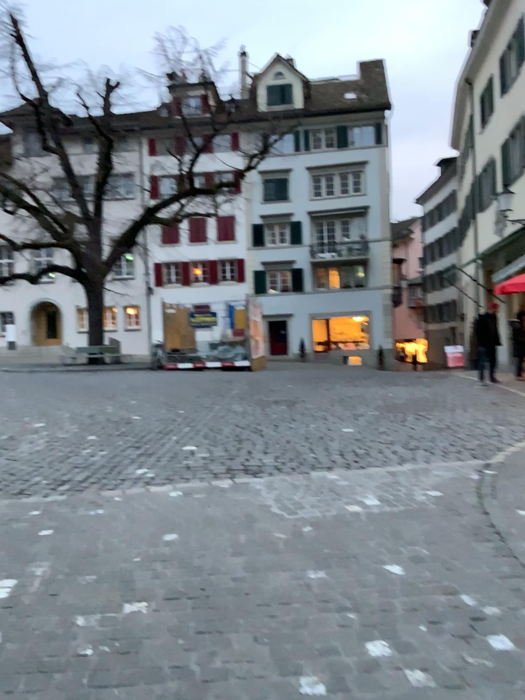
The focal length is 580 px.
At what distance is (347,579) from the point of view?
301 cm

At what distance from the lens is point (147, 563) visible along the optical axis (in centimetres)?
325

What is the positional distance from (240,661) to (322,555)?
1.14m

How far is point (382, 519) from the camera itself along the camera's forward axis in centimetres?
390

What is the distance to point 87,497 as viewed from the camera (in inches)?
176

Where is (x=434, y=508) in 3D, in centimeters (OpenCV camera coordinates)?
(121, 116, 407)

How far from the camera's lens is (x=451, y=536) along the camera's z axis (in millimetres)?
3582

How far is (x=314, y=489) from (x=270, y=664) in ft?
7.71

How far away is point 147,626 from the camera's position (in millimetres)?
2566

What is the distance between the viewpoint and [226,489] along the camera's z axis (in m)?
4.63

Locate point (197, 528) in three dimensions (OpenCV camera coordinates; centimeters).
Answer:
(-42, 120, 380)

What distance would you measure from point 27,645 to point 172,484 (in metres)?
2.36

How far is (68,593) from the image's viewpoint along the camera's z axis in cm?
290

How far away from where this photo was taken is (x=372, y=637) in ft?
8.09

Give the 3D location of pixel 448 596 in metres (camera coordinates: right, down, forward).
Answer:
(0.90, 1.22, 2.82)
